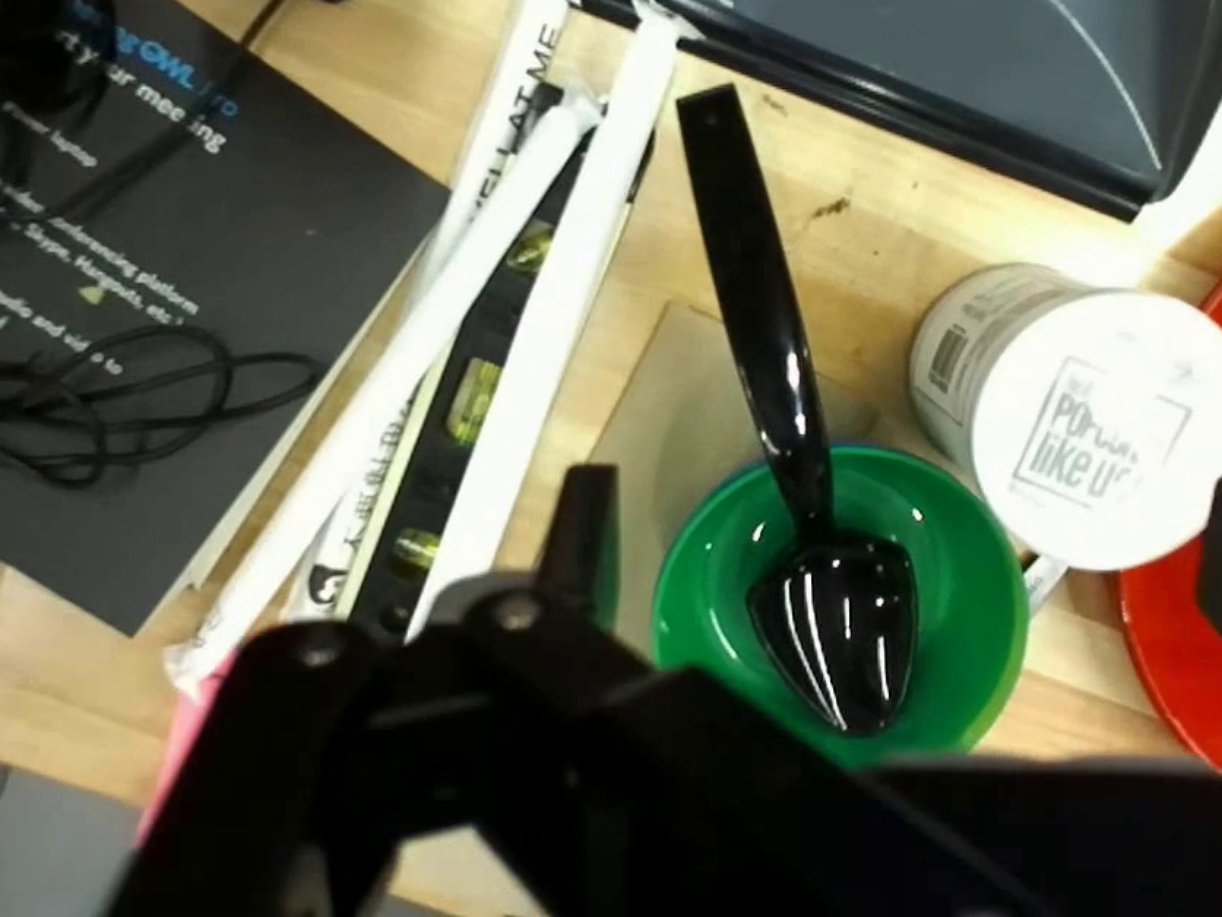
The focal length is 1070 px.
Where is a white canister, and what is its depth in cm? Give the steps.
Location: (1078, 380)
Edges: (1043, 555), (1107, 288)
Span in the image = sqrt((1107 - 1043)**2 + (555 - 288)**2) = 275 px
Real span ~ 7.6 cm
Depth = focal length * real span / span in the image = 1070 * 7.6 / 275 = 29.6 cm
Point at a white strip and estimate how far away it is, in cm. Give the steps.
Location: (434, 319)
Edges: (177, 684), (591, 99)
Span in the image = sqrt((591 - 177)**2 + (684 - 99)**2) = 717 px
Real span ~ 24.1 cm
Depth = focal length * real span / span in the image = 1070 * 24.1 / 717 = 36.0 cm
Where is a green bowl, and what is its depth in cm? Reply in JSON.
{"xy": [902, 502], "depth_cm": 36.5}
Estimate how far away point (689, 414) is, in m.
0.377
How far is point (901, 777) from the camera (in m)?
0.087
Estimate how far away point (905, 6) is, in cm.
34.8
